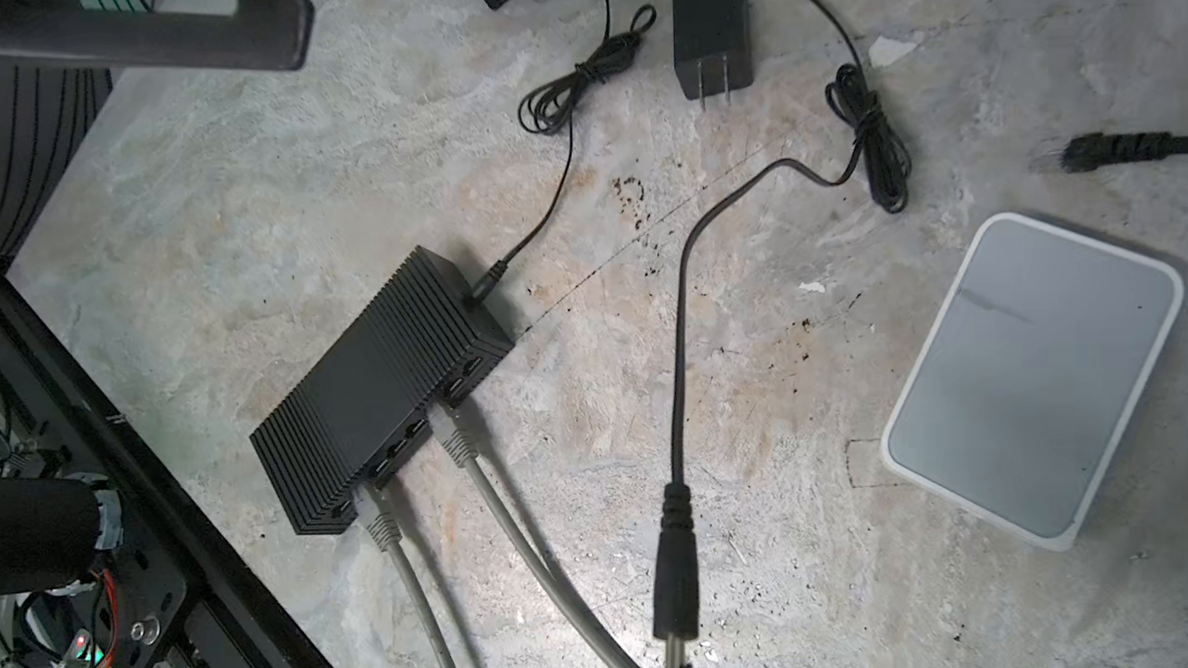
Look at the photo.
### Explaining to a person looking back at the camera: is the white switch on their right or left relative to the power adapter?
Left.

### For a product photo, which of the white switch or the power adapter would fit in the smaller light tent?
The power adapter.

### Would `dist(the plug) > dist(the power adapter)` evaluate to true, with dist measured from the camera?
No.

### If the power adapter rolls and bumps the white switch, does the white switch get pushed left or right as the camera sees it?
Right.

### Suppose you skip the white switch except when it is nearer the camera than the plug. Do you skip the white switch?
Yes.

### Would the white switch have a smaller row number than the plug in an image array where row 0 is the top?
Yes.

